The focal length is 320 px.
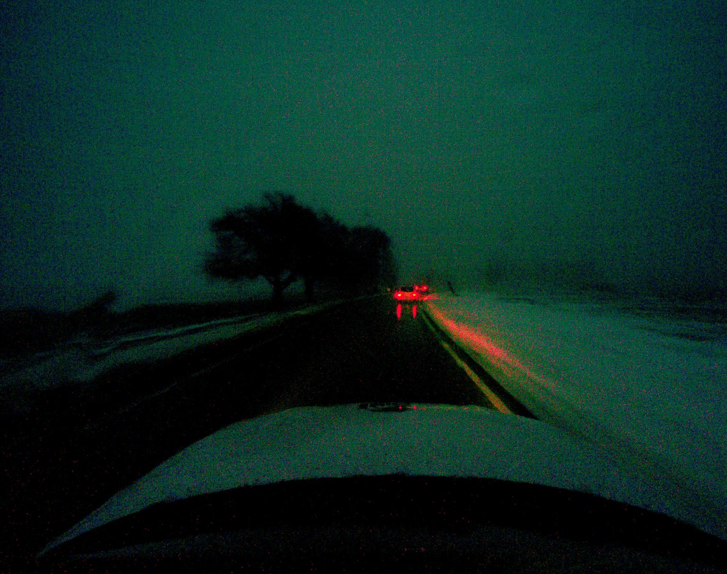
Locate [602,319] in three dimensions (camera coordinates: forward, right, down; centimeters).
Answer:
(1294, 1015, 133)

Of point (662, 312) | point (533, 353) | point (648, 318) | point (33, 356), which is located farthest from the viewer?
point (662, 312)

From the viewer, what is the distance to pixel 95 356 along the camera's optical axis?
7.13 meters

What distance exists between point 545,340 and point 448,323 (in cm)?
423

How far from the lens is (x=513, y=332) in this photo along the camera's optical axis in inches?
373

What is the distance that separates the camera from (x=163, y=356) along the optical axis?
716cm

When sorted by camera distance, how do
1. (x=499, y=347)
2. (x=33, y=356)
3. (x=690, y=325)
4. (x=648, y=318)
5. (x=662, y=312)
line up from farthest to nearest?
(x=662, y=312) > (x=648, y=318) > (x=690, y=325) > (x=33, y=356) > (x=499, y=347)

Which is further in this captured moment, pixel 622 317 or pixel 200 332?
pixel 622 317

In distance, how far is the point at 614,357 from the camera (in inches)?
252

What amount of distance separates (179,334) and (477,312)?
13.4 metres

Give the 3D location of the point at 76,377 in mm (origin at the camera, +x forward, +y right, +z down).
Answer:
(5291, -4464, 1401)

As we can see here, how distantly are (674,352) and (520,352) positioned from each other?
381 cm

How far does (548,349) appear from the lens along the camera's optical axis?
6.96 meters

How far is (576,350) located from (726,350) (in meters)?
3.47

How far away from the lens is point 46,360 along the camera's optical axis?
764 cm

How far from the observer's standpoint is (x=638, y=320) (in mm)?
12358

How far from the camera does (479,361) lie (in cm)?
625

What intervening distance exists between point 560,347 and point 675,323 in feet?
26.8

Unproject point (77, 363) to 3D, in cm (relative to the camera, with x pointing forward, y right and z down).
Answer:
(658, -554, 146)

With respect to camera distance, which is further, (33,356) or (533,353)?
(33,356)

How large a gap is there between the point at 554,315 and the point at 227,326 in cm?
1455

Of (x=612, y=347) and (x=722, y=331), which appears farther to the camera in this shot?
(x=722, y=331)

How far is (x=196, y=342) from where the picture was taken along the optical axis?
8371 mm
